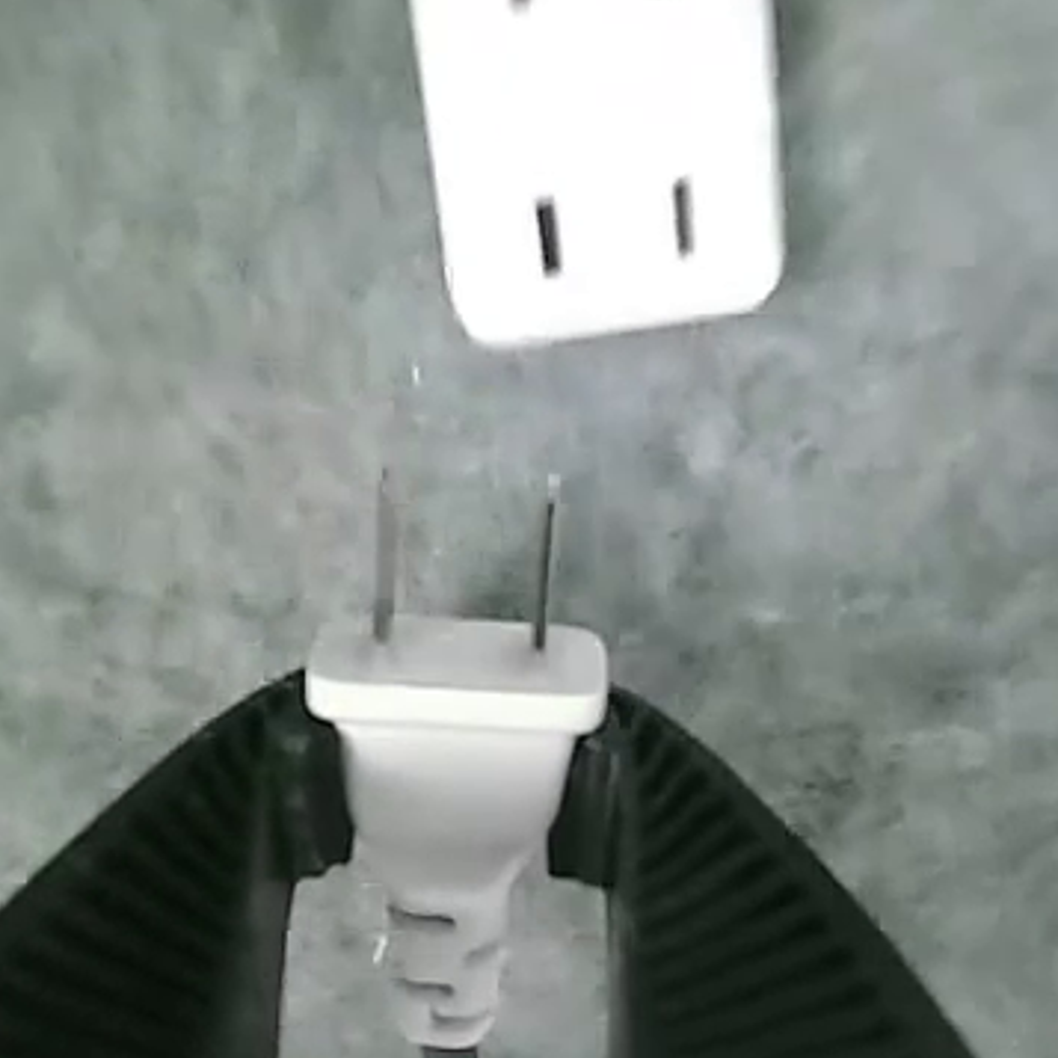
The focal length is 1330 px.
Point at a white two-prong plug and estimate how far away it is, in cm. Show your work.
Position in the image: (457, 712)
Opposite edges: (308, 707), (559, 798)
Size in the image = √((559 - 308)² + (798 - 707)²) = 267 px
Real size ≈ 2.5 cm
Distance from the camera = focal length × real size / size in the image = 1330 × 2.5 / 267 = 12.5 cm
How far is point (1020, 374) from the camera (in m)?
0.152
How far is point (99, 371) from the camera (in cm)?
14.5
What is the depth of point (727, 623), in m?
0.162
